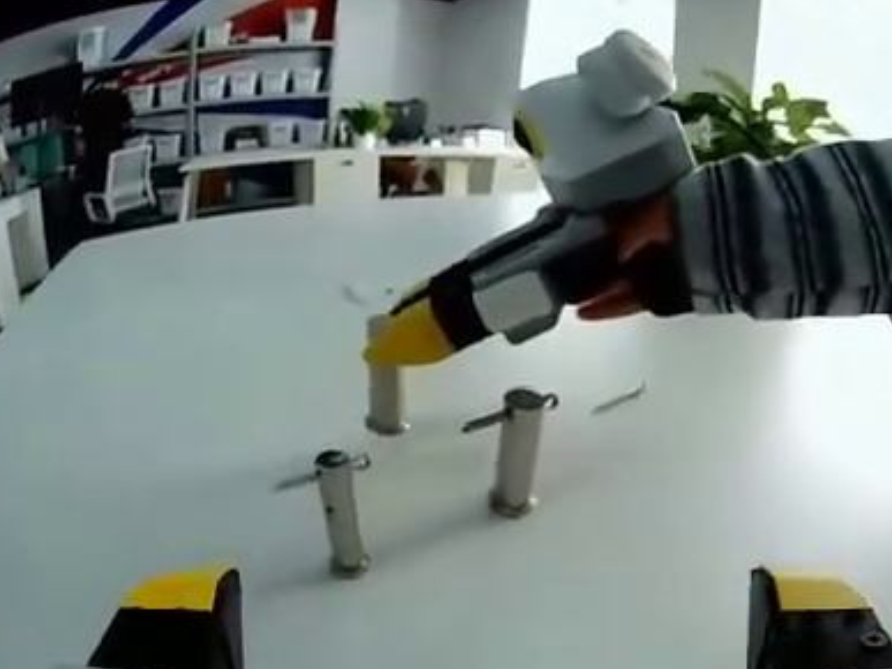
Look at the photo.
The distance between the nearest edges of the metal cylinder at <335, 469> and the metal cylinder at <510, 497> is 2.8 inches.
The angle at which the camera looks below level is 25°.
